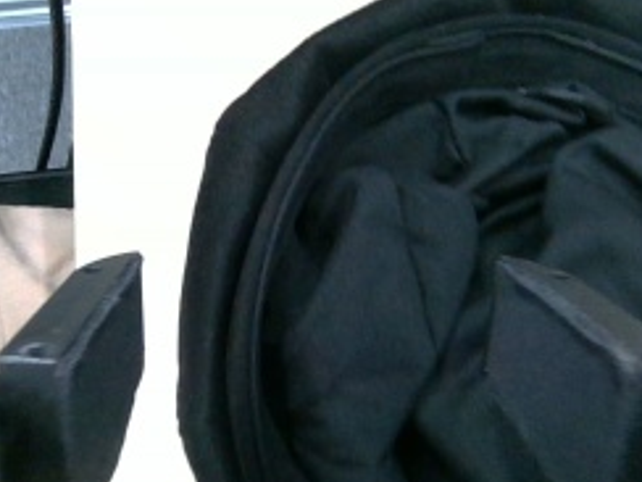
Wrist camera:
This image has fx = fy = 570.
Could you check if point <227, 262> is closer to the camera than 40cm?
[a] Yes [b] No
[a]

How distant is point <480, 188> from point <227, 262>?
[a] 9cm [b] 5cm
[a]

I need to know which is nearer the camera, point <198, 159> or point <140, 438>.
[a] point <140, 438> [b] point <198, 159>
[a]

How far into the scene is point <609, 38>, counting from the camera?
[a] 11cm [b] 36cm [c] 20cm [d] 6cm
[c]

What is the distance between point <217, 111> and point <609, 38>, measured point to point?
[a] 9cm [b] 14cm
[b]

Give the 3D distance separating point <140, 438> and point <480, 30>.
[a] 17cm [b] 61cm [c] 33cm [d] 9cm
[a]

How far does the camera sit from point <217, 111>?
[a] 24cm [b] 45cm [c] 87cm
[a]

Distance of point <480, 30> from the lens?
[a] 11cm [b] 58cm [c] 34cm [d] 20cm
[d]

